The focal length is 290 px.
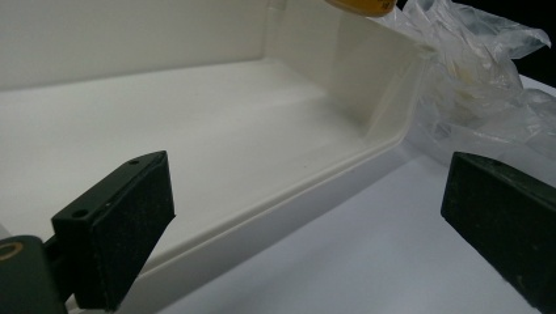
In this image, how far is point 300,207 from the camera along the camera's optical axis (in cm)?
17.8

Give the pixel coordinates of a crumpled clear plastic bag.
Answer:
(479, 92)

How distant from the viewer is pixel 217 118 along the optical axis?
230 millimetres

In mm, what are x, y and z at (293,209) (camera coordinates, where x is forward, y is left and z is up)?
(175, -9, -32)

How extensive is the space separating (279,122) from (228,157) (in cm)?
6.4

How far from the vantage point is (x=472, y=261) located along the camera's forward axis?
6.72 inches

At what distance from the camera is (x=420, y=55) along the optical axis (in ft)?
0.646

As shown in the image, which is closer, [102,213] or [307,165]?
[102,213]

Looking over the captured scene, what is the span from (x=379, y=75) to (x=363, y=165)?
0.084 metres

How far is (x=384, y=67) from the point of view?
0.239m

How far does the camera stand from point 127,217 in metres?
0.069

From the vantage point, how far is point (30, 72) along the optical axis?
21.0cm

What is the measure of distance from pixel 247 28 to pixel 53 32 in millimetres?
171

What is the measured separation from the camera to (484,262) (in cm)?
17.2

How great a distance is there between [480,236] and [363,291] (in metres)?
0.086

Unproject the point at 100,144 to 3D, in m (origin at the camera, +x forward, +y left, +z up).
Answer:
(0.183, 0.115, 0.008)

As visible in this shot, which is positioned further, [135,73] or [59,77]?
[135,73]
